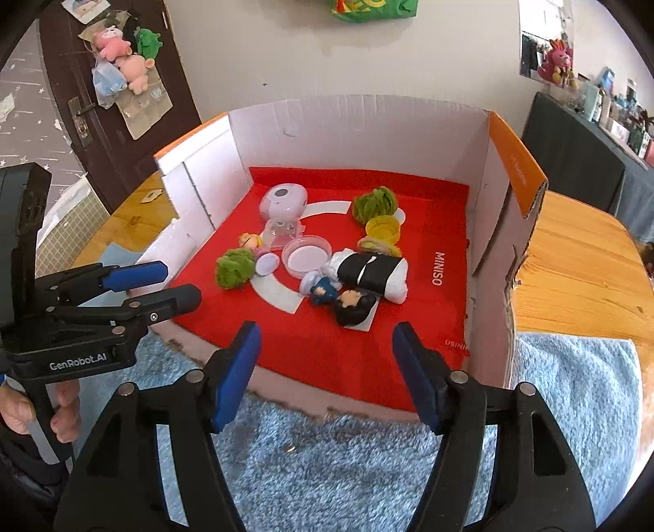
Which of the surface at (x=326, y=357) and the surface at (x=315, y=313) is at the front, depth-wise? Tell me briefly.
The surface at (x=326, y=357).
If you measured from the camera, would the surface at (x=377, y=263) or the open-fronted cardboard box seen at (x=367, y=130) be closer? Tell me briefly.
Pretty sure it's the surface at (x=377, y=263).
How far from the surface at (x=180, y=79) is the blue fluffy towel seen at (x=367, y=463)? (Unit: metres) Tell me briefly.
approx 1.746m
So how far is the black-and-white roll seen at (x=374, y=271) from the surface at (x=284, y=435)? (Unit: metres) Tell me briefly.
Somewhere around 0.123m.
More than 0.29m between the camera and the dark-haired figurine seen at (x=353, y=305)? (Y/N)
N
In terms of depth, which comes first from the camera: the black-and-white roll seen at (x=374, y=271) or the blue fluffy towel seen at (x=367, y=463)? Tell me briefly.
The blue fluffy towel, by the look of it.
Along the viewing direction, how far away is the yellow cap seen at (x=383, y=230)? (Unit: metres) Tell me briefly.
0.209m from the camera.
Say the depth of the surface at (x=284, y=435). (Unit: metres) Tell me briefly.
That's 0.127m.
